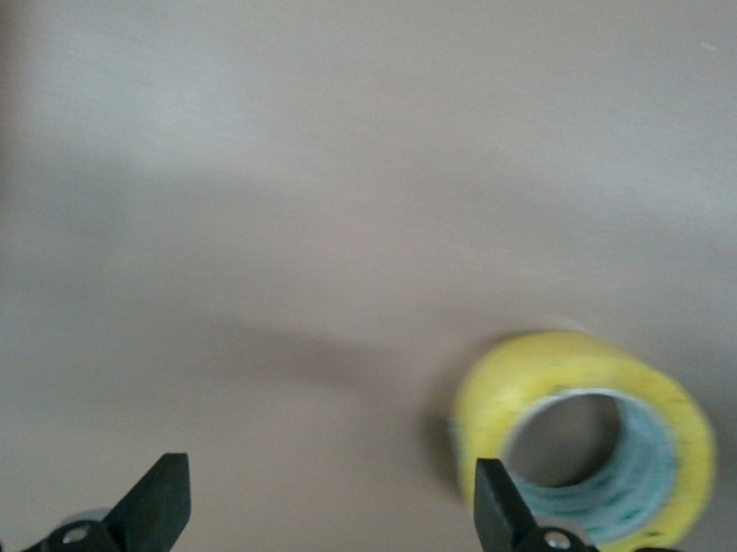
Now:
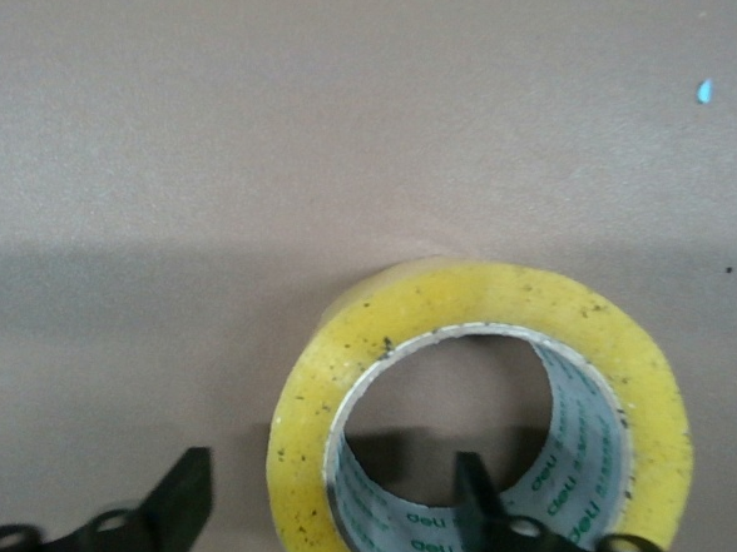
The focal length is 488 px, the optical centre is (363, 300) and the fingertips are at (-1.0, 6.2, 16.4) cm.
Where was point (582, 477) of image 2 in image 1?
[633, 489]
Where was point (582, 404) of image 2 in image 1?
[647, 446]
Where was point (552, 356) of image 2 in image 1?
[637, 413]
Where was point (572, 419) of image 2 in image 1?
[636, 453]
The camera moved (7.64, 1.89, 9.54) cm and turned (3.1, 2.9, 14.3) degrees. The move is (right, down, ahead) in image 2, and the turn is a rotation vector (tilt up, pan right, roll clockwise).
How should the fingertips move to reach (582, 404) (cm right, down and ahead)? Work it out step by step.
Match in image 1: (647, 446)
Lens distortion: small
Corrected for the turn = (647, 446) rotated by (-3.1, -2.9, -14.3) degrees = (648, 399)
Parallax in x = 648 - 582 = 66 px
Pixels from centre = 648 - 363 = 285 px
Depth = (focal length * move right - pixels from centre * move ahead) / parallax = (488 * 7.64 - 285 * 9.54) / 66 = (3728.32 - 2718.9) / 66 = 1009.42 / 66 = 15.3 cm
Right of the camera = (x - centre x) * depth / focal length = (582 - 363) * 15.3 / 488 = 6.9 cm
Down from the camera = (y - centre y) * depth / focal length = (404 - 300) * 15.3 / 488 = 3.3 cm
Offset = (right, down, depth) - fingertips = (6.9, 3.3, 15.3) - (-1.0, 6.2, 16.4) = (7.9, -2.9, -1.1) cm
Between the fingers? no
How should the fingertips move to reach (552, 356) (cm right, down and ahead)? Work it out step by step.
Match in image 1: (637, 413)
Lens distortion: small
Corrected for the turn = (637, 413) rotated by (-3.1, -2.9, -14.3) degrees = (630, 370)
Parallax in x = 630 - 552 = 78 px
Pixels from centre = 630 - 363 = 267 px
Depth = (focal length * move right - pixels from centre * move ahead) / parallax = (488 * 7.64 - 267 * 9.54) / 78 = (3728.32 - 2547.18) / 78 = 1181.14 / 78 = 15.1 cm
Right of the camera = (x - centre x) * depth / focal length = (552 - 363) * 15.1 / 488 = 5.8 cm
Down from the camera = (y - centre y) * depth / focal length = (356 - 300) * 15.1 / 488 = 1.7 cm
Offset = (right, down, depth) - fingertips = (5.8, 1.7, 15.1) - (-1.0, 6.2, 16.4) = (6.8, -4.5, -1.3) cm
Between the fingers? no
